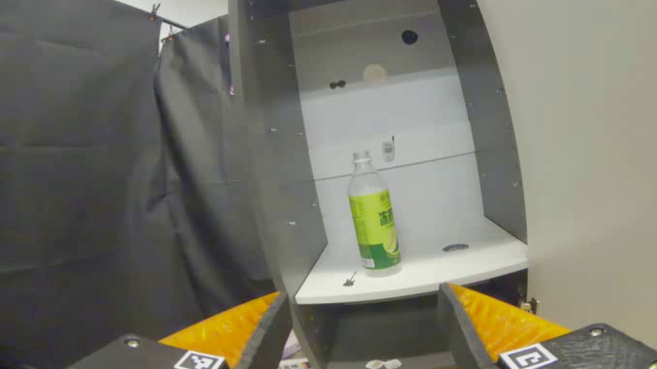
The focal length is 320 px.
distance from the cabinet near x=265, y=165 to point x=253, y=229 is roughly seventy-one centimetres
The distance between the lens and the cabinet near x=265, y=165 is forty-four centimetres.
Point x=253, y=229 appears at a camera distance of one hundred nine centimetres.
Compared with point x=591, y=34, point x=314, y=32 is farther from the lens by fifty centimetres.
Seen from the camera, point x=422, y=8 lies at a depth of sixty-one centimetres.
